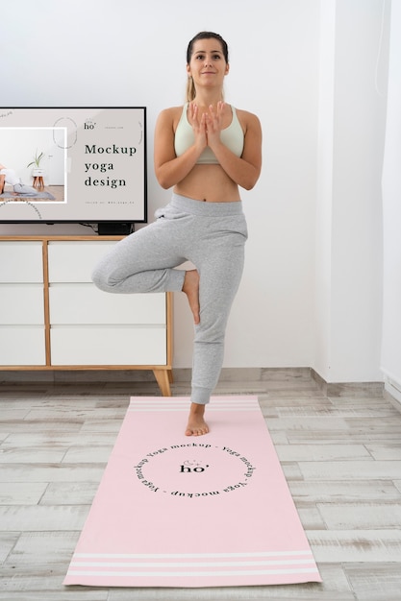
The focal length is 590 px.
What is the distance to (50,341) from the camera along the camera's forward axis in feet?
9.43

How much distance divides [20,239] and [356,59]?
1.80 meters

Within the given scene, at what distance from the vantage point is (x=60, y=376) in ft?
10.8

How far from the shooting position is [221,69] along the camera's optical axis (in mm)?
2189

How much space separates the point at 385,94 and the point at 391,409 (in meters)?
1.49

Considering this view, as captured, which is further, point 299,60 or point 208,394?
point 299,60

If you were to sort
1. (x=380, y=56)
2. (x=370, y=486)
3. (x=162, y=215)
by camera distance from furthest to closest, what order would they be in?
1. (x=380, y=56)
2. (x=162, y=215)
3. (x=370, y=486)

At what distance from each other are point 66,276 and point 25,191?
0.52 metres

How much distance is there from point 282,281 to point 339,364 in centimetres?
56

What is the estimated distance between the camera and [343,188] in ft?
9.44

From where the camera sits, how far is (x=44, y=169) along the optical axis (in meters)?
3.00

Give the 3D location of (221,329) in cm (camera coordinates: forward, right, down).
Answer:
(229, 8, 11)

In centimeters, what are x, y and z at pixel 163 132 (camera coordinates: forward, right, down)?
(223, -14, -63)

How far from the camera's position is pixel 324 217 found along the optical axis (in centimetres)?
302

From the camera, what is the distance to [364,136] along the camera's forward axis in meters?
2.86

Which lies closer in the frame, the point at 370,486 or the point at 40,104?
the point at 370,486

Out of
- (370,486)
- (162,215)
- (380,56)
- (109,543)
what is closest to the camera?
(109,543)

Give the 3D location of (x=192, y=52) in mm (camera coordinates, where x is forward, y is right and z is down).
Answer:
(2197, -28, -918)

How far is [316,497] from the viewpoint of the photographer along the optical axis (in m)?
1.82

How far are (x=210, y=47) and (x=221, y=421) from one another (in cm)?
147

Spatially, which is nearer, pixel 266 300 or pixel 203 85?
pixel 203 85

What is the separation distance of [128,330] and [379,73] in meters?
1.71

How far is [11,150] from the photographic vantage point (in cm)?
300
